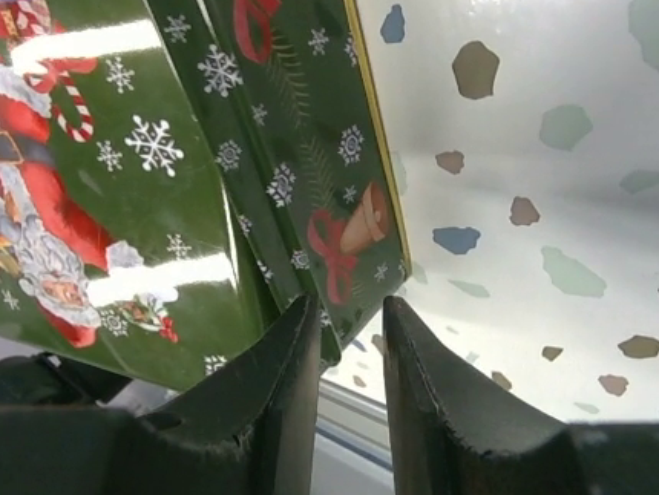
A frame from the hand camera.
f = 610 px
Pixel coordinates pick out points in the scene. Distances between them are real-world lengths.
Question: how far between the spot at (298, 330) and the spot at (485, 8)
Answer in a sentence.
Answer: The distance is about 0.081 m.

Question: How far off is the spot at (233, 59) from the spot at (319, 446)? Answer in a sentence.
Answer: That's roughly 0.338 m.

Question: Estimate the distance that separates the spot at (632, 101) and the spot at (436, 230). Tell me briefly.
Answer: Best guess: 0.080 m.

Question: Which is the far one, the spot at (77, 241) or the spot at (632, 101)? Answer in a sentence.
Answer: It's the spot at (77, 241).

Question: I'm trying to figure out if the spot at (319, 446) or the spot at (233, 59) is closer to the camera. Which? Answer in a sentence.
Answer: That would be the spot at (233, 59).

